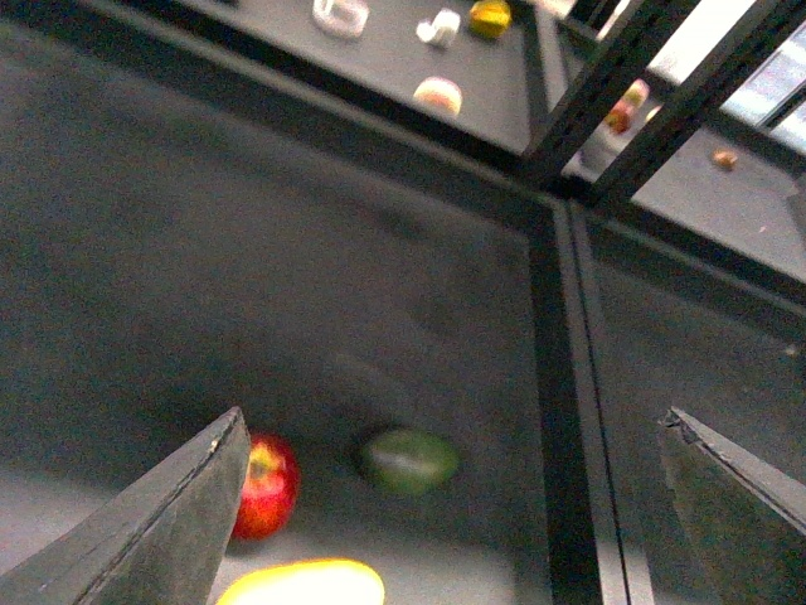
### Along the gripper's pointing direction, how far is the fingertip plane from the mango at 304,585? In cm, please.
The mango at 304,585 is 11.3 cm ahead.

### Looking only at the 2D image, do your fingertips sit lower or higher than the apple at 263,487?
In the 2D image, the fingertips appear higher than the apple at 263,487.

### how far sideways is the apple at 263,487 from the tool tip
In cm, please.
Maybe 10.7 cm to the left.

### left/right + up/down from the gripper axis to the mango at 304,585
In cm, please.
The sideways and vertical offset from the gripper's axis to the mango at 304,585 is 7.2 cm to the left and 24.7 cm down.

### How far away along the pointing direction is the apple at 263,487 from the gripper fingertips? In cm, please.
I'd say 16.7 cm.

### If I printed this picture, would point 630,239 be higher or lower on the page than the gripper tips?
In the picture, point 630,239 appears higher than the gripper tips.

